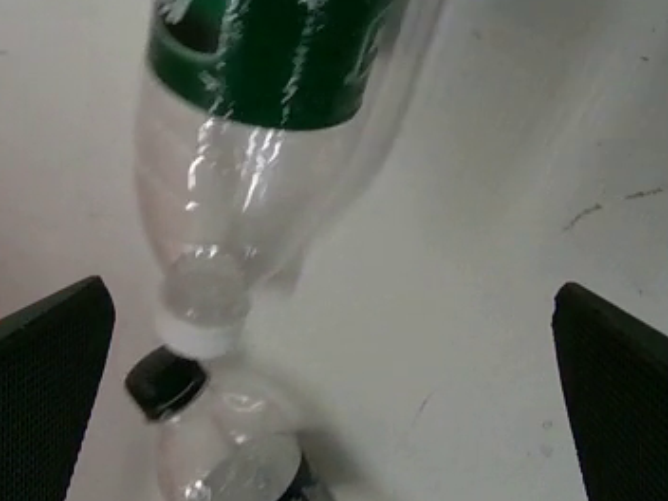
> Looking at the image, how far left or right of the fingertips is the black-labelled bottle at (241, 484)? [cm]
4 centimetres to the left.
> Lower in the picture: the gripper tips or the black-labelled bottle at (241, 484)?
In the picture, the black-labelled bottle at (241, 484) appears lower than the gripper tips.
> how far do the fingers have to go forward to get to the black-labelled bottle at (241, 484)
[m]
Around 0.02 metres to go.
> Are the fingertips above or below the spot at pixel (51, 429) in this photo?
The fingertips appear above the spot at pixel (51, 429) in the photo.
